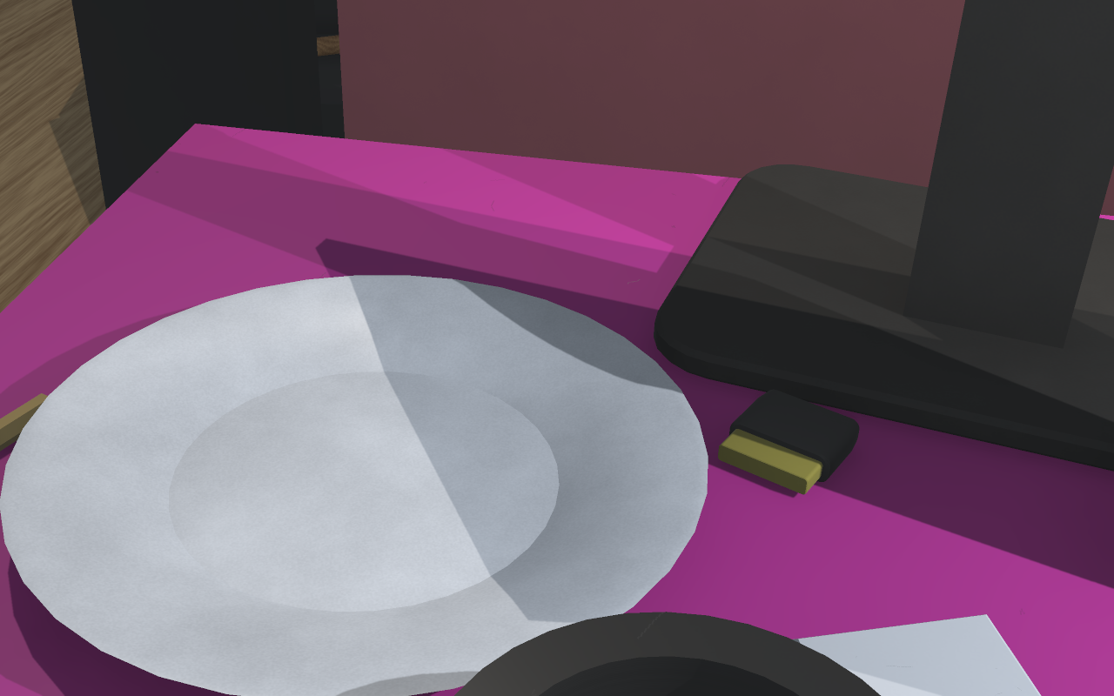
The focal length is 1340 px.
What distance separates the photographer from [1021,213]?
0.445m

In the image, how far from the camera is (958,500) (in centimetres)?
40.7

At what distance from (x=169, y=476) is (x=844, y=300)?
0.799 feet

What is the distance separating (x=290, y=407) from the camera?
430mm

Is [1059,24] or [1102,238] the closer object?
[1059,24]

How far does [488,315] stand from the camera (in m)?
0.463

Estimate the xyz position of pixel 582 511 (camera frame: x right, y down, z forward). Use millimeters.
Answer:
(7, 47, 385)

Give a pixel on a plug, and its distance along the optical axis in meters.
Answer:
[788,441], 0.412 meters

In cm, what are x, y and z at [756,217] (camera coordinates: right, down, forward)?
(8.1, -5.3, 54.2)

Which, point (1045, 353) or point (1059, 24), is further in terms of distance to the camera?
point (1045, 353)

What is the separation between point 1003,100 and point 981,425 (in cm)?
10.4

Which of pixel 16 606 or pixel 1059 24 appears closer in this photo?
pixel 16 606

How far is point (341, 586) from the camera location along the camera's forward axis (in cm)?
36.0

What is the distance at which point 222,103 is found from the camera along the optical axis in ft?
4.877

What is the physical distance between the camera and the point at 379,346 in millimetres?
455

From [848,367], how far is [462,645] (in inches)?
7.18

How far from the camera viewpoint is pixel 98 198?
2095mm

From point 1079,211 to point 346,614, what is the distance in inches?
10.54
